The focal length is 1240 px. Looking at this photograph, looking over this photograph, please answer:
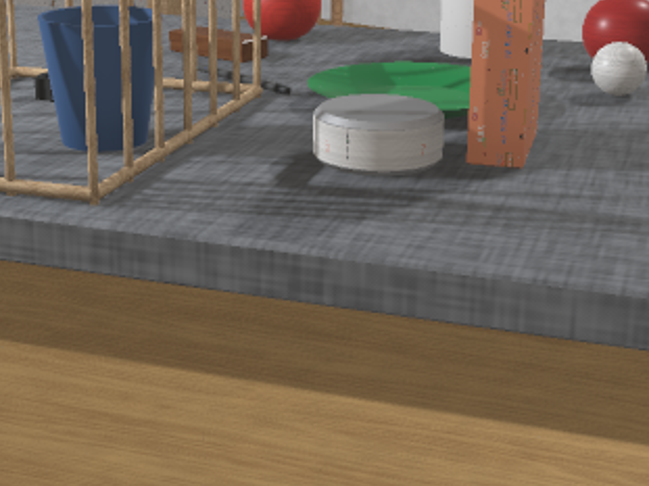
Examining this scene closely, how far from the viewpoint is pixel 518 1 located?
76.7cm

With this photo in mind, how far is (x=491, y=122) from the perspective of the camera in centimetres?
79.7

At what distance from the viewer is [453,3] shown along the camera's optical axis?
1.133 m

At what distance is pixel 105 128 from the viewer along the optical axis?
0.818 metres

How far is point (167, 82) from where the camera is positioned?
0.994m

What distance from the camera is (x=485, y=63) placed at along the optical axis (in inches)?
30.93

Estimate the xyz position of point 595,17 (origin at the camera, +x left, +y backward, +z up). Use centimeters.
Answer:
(-23.5, -107.4, 19.6)

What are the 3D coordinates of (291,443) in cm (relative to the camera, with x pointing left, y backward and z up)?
(4.6, -169.7, -26.9)

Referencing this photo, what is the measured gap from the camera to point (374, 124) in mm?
770

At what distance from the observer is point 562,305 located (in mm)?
619

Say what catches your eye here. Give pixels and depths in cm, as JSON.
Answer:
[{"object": "cup", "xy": [107, 74], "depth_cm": 80.1}, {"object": "box", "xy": [508, 34], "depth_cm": 77.6}]
